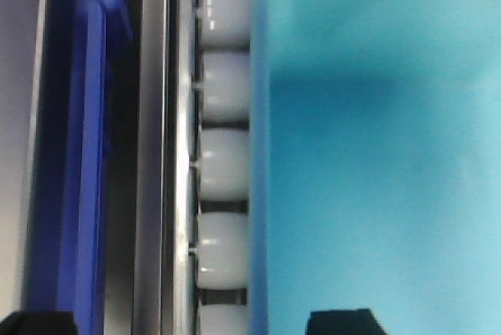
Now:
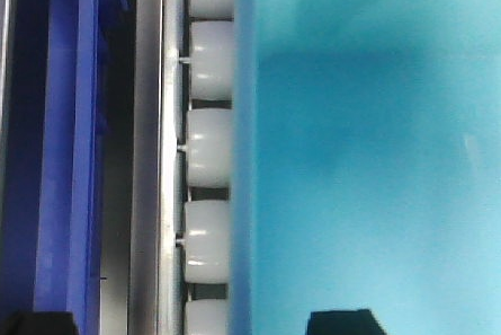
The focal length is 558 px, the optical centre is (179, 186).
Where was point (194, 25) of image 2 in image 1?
[204, 55]
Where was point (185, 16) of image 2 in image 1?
[196, 46]
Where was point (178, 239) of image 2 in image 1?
[191, 248]
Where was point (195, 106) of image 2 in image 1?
[205, 127]
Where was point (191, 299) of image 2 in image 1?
[202, 304]
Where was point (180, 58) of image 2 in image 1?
[192, 84]
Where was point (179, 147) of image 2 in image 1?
[191, 163]
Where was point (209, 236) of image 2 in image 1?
[220, 245]
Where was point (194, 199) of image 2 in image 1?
[204, 212]
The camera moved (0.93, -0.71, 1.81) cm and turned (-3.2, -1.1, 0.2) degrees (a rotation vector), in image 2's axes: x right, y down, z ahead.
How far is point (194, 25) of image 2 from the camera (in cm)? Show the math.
In image 1: (204, 55)
Lens distortion: small
Without the rotation = (204, 55) rotated by (3.2, 1.1, -0.2) degrees = (215, 21)
Disparity in x = 215 - 194 = 21 px
Pixels from centre = 215 - 179 = 36 px
Depth = (focal length × move right - pixels from centre × move ahead) / disparity = (558 × 0.93 - 36 × 1.81) / 21 = (518.94 - 65.16) / 21 = 453.78 / 21 = 21.6 cm
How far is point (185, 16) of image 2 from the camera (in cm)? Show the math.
In image 1: (196, 46)
Lens distortion: small
Without the rotation = (196, 46) rotated by (3.2, 1.1, -0.2) degrees = (207, 12)
Disparity in x = 207 - 185 = 22 px
Pixels from centre = 207 - 179 = 28 px
Depth = (focal length × move right - pixels from centre × move ahead) / disparity = (558 × 0.93 - 28 × 1.81) / 22 = (518.94 - 50.68) / 22 = 468.26 / 22 = 21.3 cm
